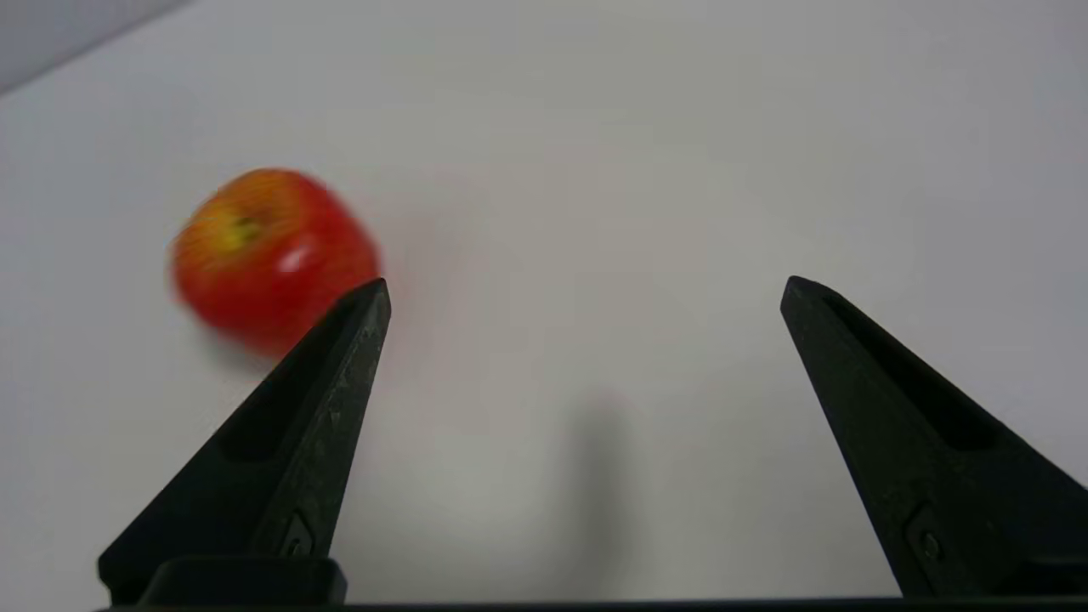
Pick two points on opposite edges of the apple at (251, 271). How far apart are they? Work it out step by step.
Real size ≈ 7.8 cm
Edges: (198, 315), (340, 199)
Size in the image = √((340 − 198)² + (315 − 199)²) = 183 px
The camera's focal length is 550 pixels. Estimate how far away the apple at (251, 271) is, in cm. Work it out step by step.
Distance from the camera = focal length × real size ÷ size in the image = 550 × 7.8 ÷ 183 = 23.4 cm
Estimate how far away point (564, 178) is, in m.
0.290
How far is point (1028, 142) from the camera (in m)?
0.250
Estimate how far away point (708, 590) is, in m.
0.214
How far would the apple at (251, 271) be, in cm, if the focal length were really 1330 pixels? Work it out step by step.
Distance from the camera = focal length × real size ÷ size in the image = 1330 × 7.8 ÷ 183 = 56.7 cm
